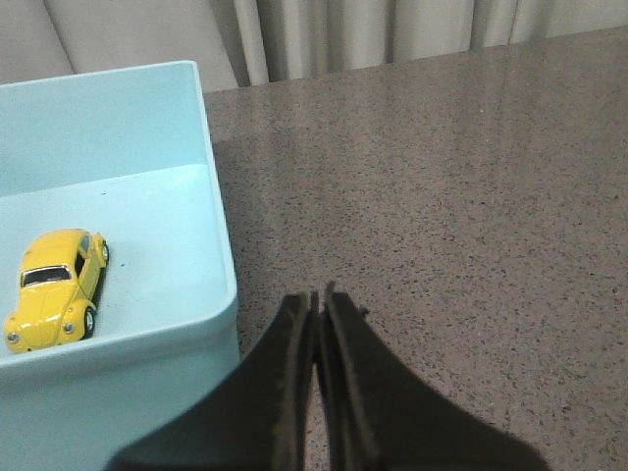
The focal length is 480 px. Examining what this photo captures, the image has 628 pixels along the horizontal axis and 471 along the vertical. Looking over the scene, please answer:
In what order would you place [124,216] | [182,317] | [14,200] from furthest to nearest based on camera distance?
[14,200] > [124,216] > [182,317]

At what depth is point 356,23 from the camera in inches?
26.54

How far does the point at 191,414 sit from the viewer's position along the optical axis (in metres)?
0.07

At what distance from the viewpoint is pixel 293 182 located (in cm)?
45.1

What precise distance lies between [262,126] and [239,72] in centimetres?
15.6

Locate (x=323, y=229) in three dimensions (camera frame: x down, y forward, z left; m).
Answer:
(0.012, 0.390, -0.007)

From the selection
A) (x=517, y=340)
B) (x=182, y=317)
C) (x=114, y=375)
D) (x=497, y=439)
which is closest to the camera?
(x=497, y=439)

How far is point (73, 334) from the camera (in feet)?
0.95

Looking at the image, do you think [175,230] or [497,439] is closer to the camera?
[497,439]

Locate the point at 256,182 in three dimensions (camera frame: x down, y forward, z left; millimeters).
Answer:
(-30, 454, 55)

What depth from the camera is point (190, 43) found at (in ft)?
2.02

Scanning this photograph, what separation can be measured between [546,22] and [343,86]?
0.36 metres

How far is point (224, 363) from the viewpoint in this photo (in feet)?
0.67

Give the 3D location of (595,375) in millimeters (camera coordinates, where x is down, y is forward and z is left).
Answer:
(89, 267, -154)

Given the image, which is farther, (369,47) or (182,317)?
(369,47)

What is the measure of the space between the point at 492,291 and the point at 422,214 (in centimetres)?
9.6

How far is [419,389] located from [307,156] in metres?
0.43

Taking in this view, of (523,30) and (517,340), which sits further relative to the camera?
(523,30)

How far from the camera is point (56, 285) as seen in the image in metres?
0.30

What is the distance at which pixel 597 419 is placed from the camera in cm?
24.7

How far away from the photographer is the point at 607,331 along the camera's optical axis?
0.953ft

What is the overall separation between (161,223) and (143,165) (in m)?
0.09

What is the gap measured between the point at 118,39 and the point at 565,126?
0.53m
